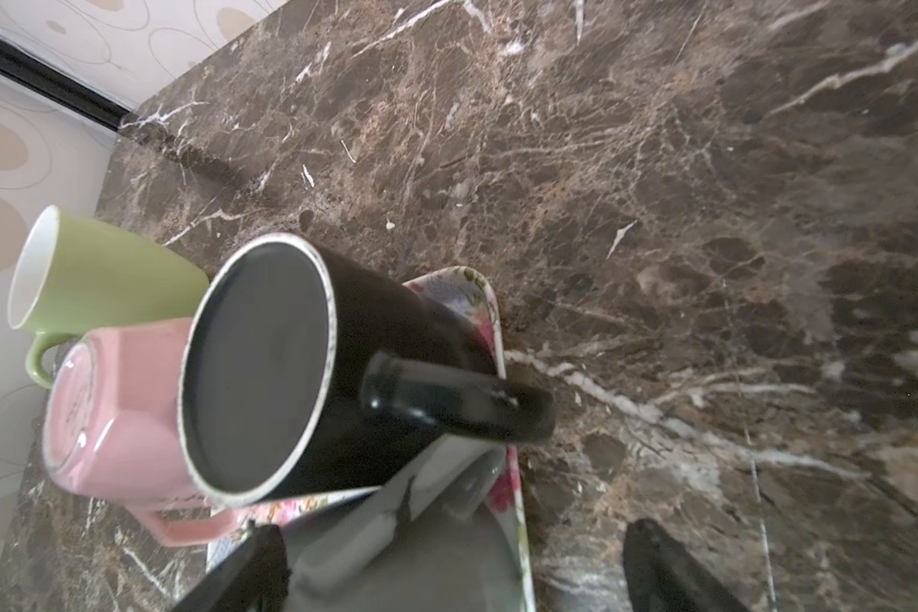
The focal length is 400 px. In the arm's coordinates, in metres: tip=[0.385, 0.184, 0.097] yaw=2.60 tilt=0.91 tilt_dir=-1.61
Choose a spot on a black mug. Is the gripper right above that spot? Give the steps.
Black mug: at (283, 376)
Going straight down, the gripper lands at: (562, 501)
Error right in the picture ≈ -0.047 m
Error up in the picture ≈ 0.039 m
Picture right, in the arm's axes = (cos(yaw), sin(yaw)) = (cos(2.60), sin(2.60)) = (-0.857, 0.516)
Picture up, in the arm's axes = (-sin(yaw), cos(yaw)) = (-0.516, -0.857)
Move = error right × picture right + error up × picture up = -0.047 × (-0.857, 0.516) + 0.039 × (-0.516, -0.857) = (0.020, -0.058) m
New position = tip + move = (0.385, 0.184) + (0.020, -0.058) = (0.405, 0.126) m
Distance to move = √(0.020² + (-0.058)²) = 0.061 m
Lined up (within 0.02 m)? 0.061 ≥ 0.02, so no
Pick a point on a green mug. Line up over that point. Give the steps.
Green mug: at (92, 278)
Going straight down, the gripper lands at: (562, 501)
Error right in the picture ≈ -0.284 m
Error up in the picture ≈ 0.125 m
Picture right, in the arm's axes = (cos(yaw), sin(yaw)) = (cos(2.60), sin(2.60)) = (-0.857, 0.516)
Picture up, in the arm's axes = (-sin(yaw), cos(yaw)) = (-0.516, -0.857)
Move = error right × picture right + error up × picture up = -0.284 × (-0.857, 0.516) + 0.125 × (-0.516, -0.857) = (0.179, -0.254) m
New position = tip + move = (0.385, 0.184) + (0.179, -0.254) = (0.564, -0.070) m
Distance to move = √(0.179² + (-0.254)²) = 0.311 m
Lined up before the move (within 0.02 m)? 0.311 ≥ 0.02, so no
